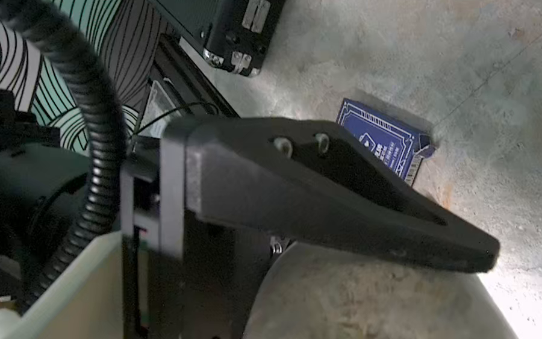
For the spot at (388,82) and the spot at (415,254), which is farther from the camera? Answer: the spot at (388,82)
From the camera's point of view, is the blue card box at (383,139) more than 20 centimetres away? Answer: yep
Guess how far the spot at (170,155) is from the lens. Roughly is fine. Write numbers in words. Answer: eleven centimetres
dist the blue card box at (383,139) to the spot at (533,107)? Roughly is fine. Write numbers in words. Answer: twelve centimetres
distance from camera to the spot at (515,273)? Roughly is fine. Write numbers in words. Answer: twenty-five centimetres
